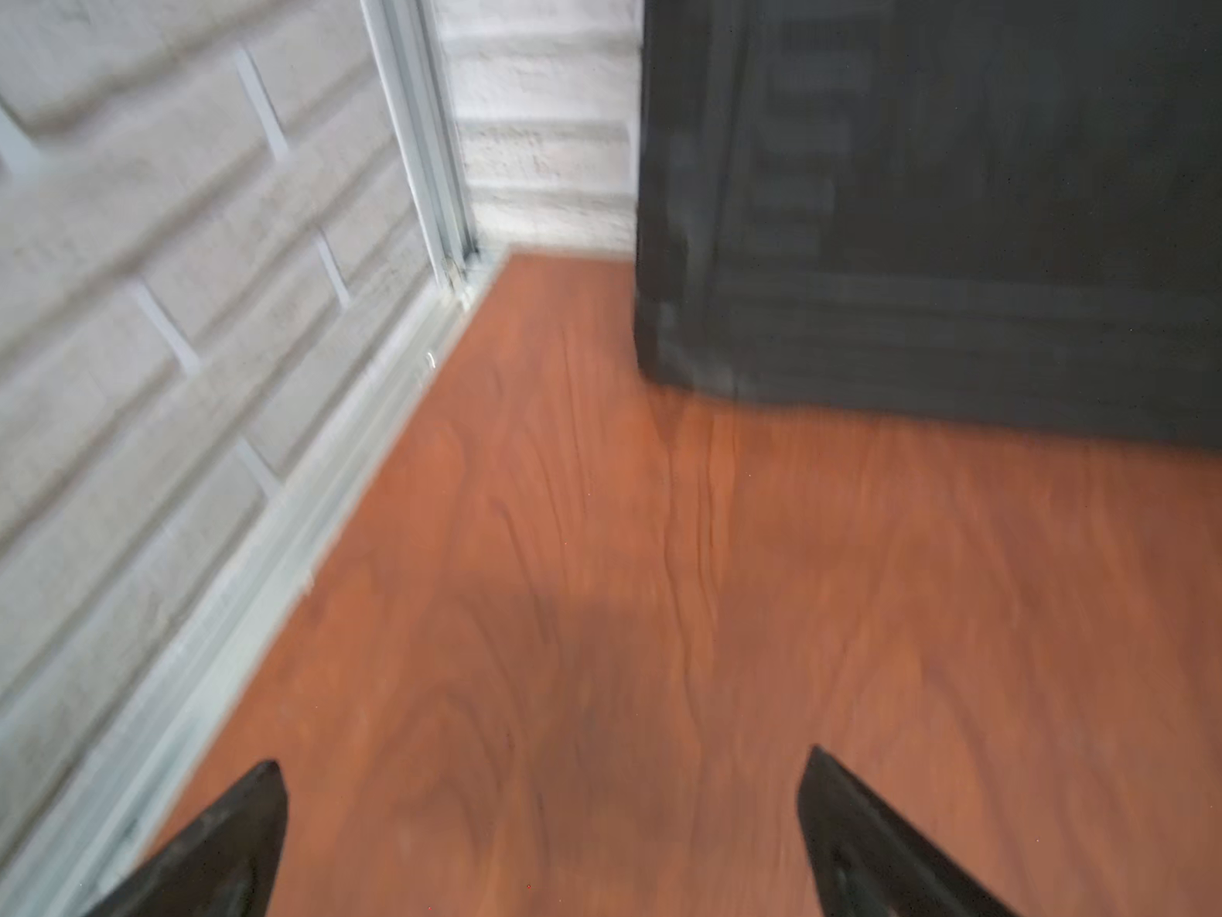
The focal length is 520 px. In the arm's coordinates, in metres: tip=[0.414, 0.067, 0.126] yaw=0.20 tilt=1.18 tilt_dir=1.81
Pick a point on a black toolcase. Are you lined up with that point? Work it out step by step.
Black toolcase: at (980, 209)
Spot straight below the gripper: (580, 851)
Gap right in the picture ≈ 0.150 m
Gap up in the picture ≈ 0.156 m
Picture right, in the arm's axes = (cos(yaw), sin(yaw)) = (cos(0.20), sin(0.20)) = (0.980, 0.199)
Picture up, in the arm's axes = (-sin(yaw), cos(yaw)) = (-0.199, 0.980)
Move = gap right × picture right + gap up × picture up = 0.150 × (0.980, 0.199) + 0.156 × (-0.199, 0.980) = (0.116, 0.183) m
Target = tip + move = (0.414, 0.067) + (0.116, 0.183) = (0.530, 0.250) m
Distance to move = √(0.116² + 0.183²) = 0.217 m
Lined up (within 0.02 m)? 0.217 ≥ 0.02, so no
